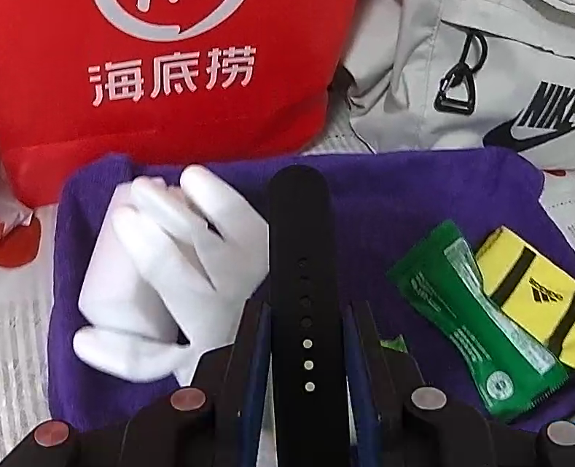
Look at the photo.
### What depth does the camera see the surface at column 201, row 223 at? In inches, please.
7.0

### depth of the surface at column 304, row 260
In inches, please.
5.2

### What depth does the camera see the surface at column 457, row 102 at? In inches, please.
11.7

